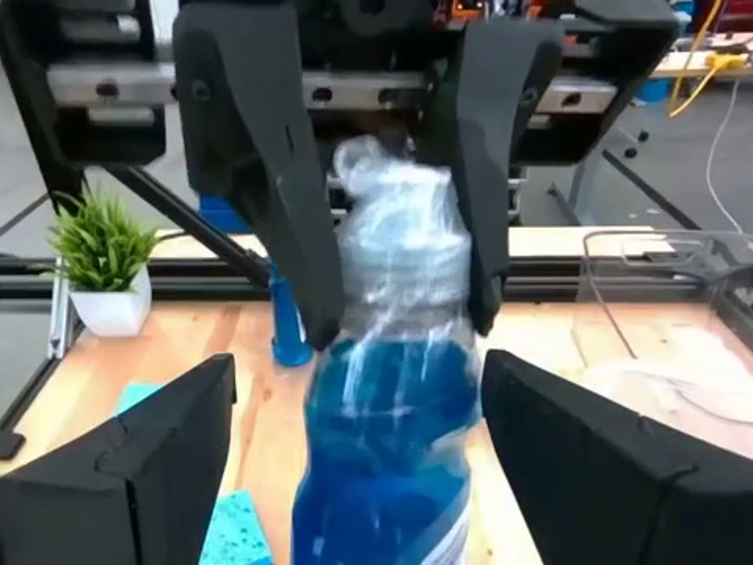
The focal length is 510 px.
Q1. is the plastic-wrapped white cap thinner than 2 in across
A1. yep

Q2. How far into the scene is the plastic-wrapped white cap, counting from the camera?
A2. about 4.3 in

